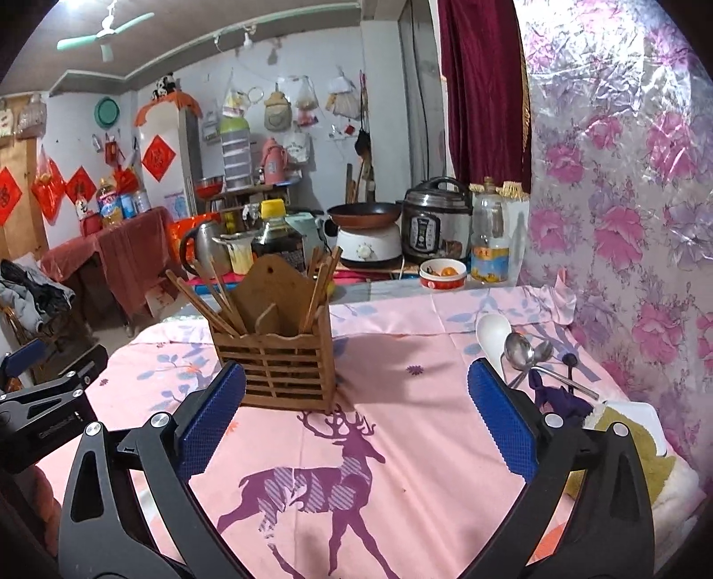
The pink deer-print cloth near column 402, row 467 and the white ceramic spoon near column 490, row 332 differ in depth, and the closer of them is the pink deer-print cloth.
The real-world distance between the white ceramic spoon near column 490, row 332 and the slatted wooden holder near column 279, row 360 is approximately 346 mm.
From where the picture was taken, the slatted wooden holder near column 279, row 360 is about 309 mm away.
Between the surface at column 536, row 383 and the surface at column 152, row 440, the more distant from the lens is the surface at column 536, row 383.
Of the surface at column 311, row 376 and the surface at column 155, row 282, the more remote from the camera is the surface at column 155, row 282.
